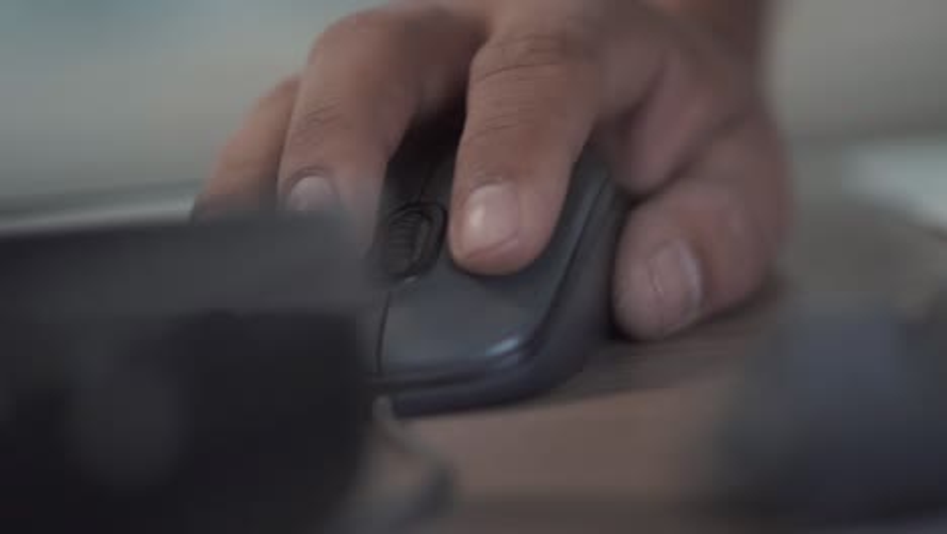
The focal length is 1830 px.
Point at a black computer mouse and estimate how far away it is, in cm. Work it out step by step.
Pixel: (480, 312)
Endpoints: (371, 371), (624, 207)
Size in the image = sqrt((624 - 371)^2 + (371 - 207)^2) = 302 px
True size ≈ 5.1 cm
Depth = focal length * true size / size in the image = 1830 * 5.1 / 302 = 30.9 cm
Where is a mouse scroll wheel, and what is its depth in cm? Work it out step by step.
Pixel: (411, 239)
Endpoints: (387, 276), (436, 205)
Size in the image = sqrt((436 - 387)^2 + (276 - 205)^2) = 86 px
True size ≈ 1.5 cm
Depth = focal length * true size / size in the image = 1830 * 1.5 / 86 = 31.9 cm
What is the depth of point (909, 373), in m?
0.274
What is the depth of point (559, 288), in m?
0.313
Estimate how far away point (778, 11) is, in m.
0.456
